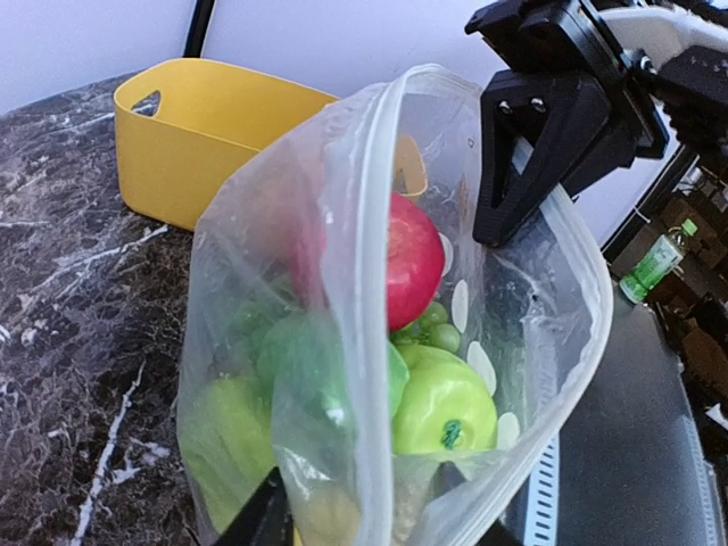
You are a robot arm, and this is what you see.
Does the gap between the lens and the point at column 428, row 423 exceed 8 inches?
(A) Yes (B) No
B
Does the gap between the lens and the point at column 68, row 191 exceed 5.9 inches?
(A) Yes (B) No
A
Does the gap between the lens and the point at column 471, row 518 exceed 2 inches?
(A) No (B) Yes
B
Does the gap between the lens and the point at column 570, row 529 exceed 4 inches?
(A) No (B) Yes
B
